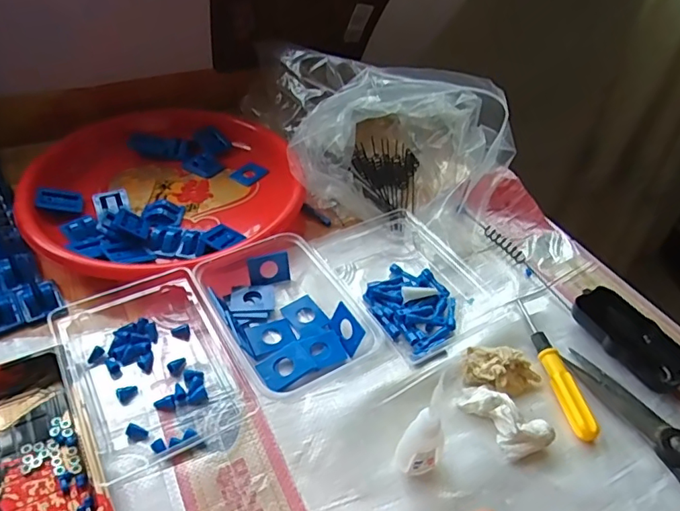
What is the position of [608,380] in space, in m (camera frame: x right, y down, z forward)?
(0.236, 0.110, 0.453)

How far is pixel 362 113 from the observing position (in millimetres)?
572

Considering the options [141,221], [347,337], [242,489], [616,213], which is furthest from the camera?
[616,213]

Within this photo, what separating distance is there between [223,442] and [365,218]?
0.985 feet

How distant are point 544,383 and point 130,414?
0.345m

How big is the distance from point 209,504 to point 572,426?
0.936ft

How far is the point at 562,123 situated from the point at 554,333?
3.549 feet

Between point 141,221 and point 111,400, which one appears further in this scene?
point 141,221

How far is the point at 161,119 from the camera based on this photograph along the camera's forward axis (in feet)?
2.247

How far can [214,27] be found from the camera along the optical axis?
2.289ft

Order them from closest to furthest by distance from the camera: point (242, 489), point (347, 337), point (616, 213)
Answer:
point (242, 489), point (347, 337), point (616, 213)

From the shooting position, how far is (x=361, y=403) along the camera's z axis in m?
0.425

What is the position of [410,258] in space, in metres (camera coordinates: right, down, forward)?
(0.076, 0.003, 0.553)

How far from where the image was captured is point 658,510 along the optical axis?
0.376 metres

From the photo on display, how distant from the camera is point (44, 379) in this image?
42.1cm

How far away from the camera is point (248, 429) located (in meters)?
0.401

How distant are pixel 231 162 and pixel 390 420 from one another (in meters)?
0.393

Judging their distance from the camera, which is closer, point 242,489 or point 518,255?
point 242,489

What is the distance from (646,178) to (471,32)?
2.236 ft

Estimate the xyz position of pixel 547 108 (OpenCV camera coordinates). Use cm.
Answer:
(55.7, -39.5, 138.6)

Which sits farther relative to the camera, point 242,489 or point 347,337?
point 347,337

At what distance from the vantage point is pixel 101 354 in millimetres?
440

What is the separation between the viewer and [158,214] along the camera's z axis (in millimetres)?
565
